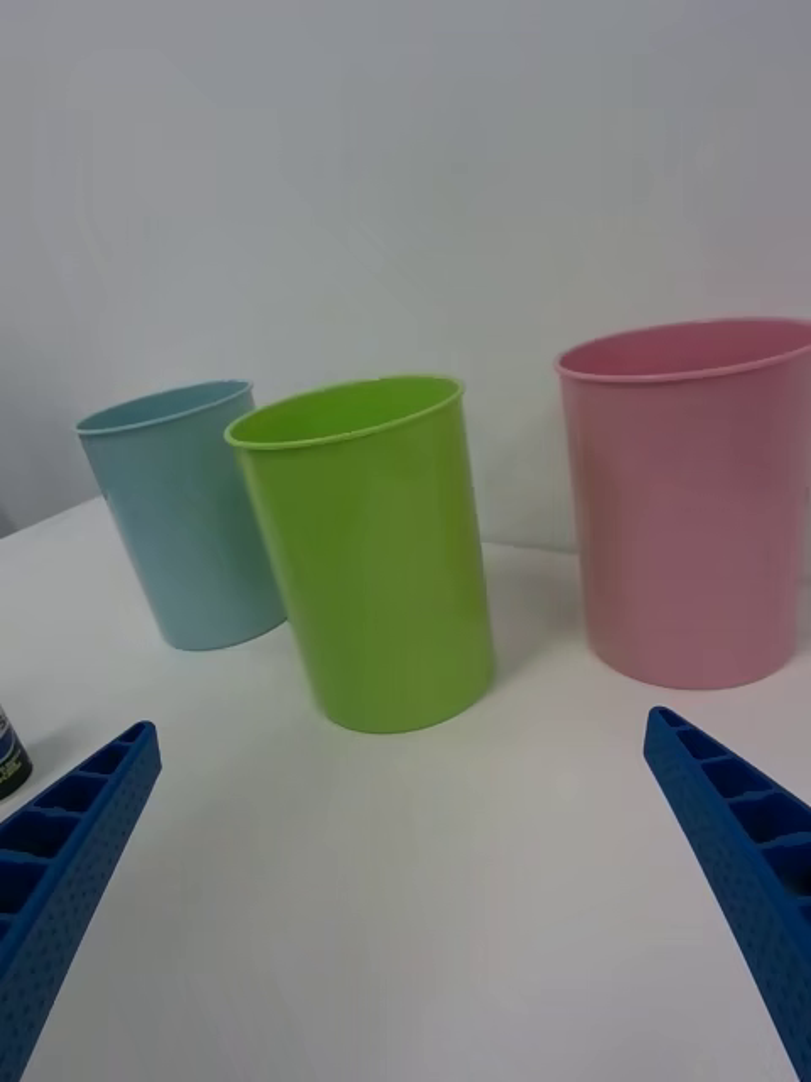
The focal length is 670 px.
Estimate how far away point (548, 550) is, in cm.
65.6
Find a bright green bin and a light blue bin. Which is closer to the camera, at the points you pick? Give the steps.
Bright green bin: pixel (372, 551), depth ≈ 40.2 cm
Light blue bin: pixel (181, 511), depth ≈ 55.7 cm
Depths: 40.2 < 55.7
Closer: bright green bin
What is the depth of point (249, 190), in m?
0.643
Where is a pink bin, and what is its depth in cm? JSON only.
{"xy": [691, 497], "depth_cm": 36.9}
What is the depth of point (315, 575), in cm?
42.1
